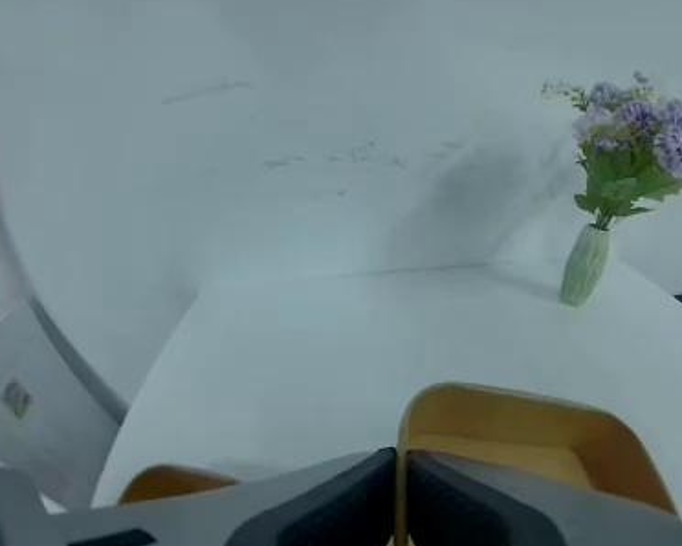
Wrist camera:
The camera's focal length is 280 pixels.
Between the spot at (338, 409) and the spot at (490, 198), the nearer to the camera turns out to be the spot at (338, 409).
Between the spot at (255, 389) and the spot at (171, 323), the nearer to the camera turns out to be the spot at (255, 389).
Between the spot at (285, 257) and the spot at (455, 396), the nearer to the camera turns out to be the spot at (455, 396).
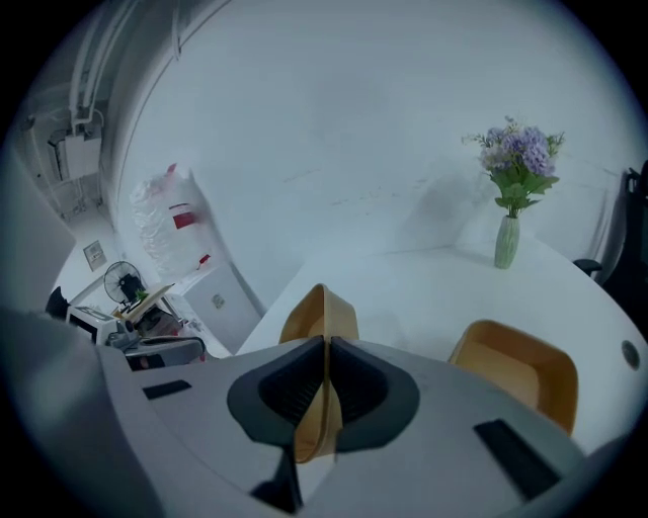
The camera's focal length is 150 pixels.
Between the spot at (313, 208) and the spot at (420, 290), the nearer to the camera turns out to be the spot at (420, 290).
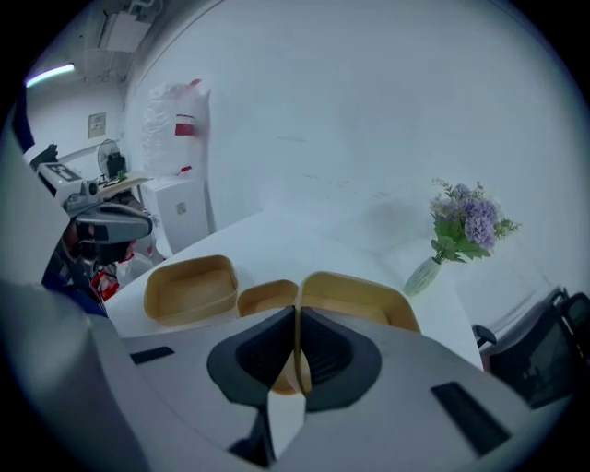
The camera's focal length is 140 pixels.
Between the spot at (274, 159) and the spot at (422, 270), the nearer to the camera turns out to be the spot at (422, 270).
